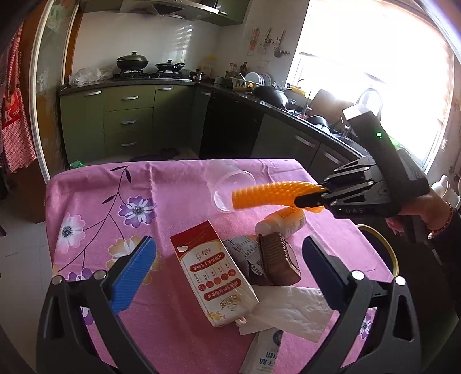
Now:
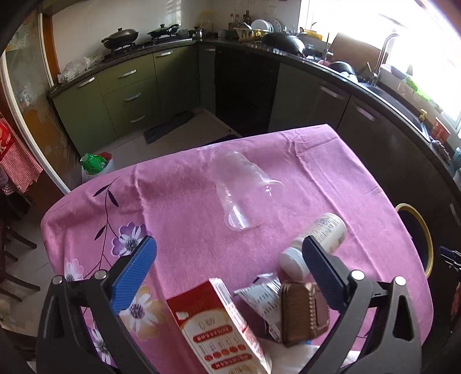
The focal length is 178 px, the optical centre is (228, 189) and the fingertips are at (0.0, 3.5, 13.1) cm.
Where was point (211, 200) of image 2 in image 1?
[204, 192]
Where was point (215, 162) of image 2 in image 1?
[210, 168]
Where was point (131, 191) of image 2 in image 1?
[145, 173]
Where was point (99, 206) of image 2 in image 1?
[114, 179]
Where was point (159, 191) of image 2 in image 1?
[166, 179]
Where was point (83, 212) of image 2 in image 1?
[99, 180]
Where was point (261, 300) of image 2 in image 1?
[244, 244]
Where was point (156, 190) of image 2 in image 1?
[164, 177]
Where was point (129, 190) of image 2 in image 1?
[144, 173]
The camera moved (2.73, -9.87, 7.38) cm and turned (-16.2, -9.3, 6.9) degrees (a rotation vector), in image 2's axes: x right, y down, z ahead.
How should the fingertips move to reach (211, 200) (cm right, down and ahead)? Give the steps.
In image 1: (204, 192)
Lens distortion: small
Without the rotation = (204, 192) rotated by (16.2, 9.3, -6.9) degrees = (230, 142)
Shift in y = 142 - 200 = -58 px
Pixels from centre = 142 - 189 = -47 px
Depth = (focal length * move down - pixels from centre * move ahead) / shift = (178 * (-9.87) - (-47) * 7.38) / (-58) = (-1756.86 - (-346.86)) / (-58) = -1410 / (-58) = 24.3 cm
Right of the camera = (x - centre x) * depth / focal length = (211 - 228) * 24.3 / 178 = -2.3 cm
Down from the camera = (y - centre y) * depth / focal length = (200 - 189) * 24.3 / 178 = 1.5 cm
Offset = (right, down, depth) - fingertips = (-2.3, 1.5, 24.3) - (0.0, 3.5, 13.1) = (-2.3, -2.0, 11.2) cm
Is that point where the fingertips would close? no
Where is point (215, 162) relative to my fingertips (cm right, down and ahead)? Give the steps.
In image 1: (210, 168)
Lens distortion: small
Without the rotation = (210, 168) rotated by (16.2, 9.3, -6.9) degrees = (233, 115)
Shift in y = 115 - 162 = -47 px
Pixels from centre = 115 - 189 = -74 px
Depth = (focal length * move down - pixels from centre * move ahead) / shift = (178 * (-9.87) - (-74) * 7.38) / (-47) = (-1756.86 - (-546.12)) / (-47) = -1210.74 / (-47) = 25.8 cm
Right of the camera = (x - centre x) * depth / focal length = (215 - 228) * 25.8 / 178 = -1.9 cm
Down from the camera = (y - centre y) * depth / focal length = (162 - 189) * 25.8 / 178 = -3.9 cm
Offset = (right, down, depth) - fingertips = (-1.9, -3.9, 25.8) - (0.0, 3.5, 13.1) = (-1.9, -7.4, 12.7) cm
Is that point where the fingertips would close? no
